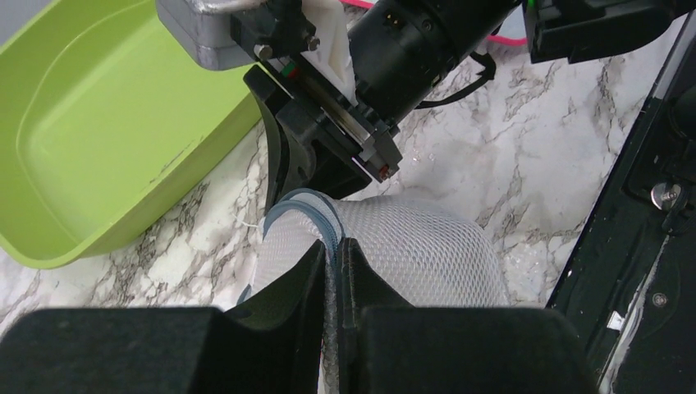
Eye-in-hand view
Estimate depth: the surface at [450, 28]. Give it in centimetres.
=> 17.5
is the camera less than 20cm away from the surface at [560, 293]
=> no
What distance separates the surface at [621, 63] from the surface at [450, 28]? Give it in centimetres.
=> 32.2
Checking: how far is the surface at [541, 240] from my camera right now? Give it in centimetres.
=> 34.8
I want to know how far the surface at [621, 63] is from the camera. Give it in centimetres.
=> 37.8
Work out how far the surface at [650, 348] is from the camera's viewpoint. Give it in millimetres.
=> 311
